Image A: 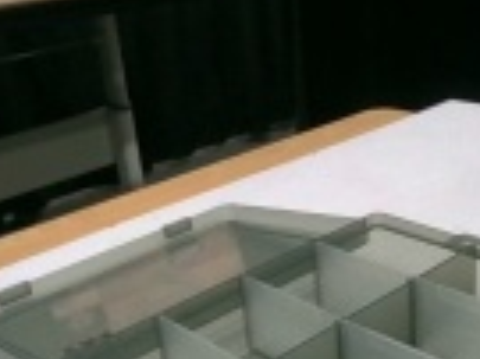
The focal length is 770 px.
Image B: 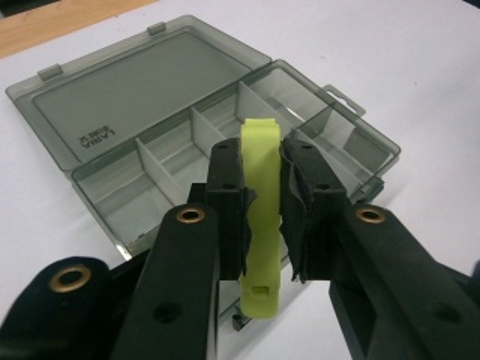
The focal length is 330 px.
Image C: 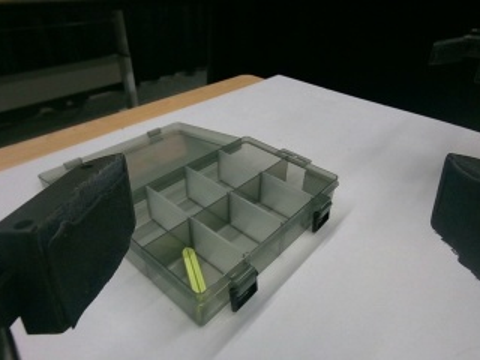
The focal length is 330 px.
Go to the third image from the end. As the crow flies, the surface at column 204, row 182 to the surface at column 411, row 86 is one hundred fourteen centimetres.
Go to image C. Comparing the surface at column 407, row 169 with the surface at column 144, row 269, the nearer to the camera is the surface at column 144, row 269.
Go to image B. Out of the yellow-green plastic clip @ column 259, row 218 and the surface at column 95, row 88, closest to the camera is the yellow-green plastic clip @ column 259, row 218.
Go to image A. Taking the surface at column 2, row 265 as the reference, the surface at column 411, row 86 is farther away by one hundred nineteen centimetres.
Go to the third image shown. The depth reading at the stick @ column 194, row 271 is twenty-seven centimetres.
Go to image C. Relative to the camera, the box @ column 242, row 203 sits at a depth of thirty centimetres.
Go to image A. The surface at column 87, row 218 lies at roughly sixty centimetres from the camera.
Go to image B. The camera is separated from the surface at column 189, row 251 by six centimetres.
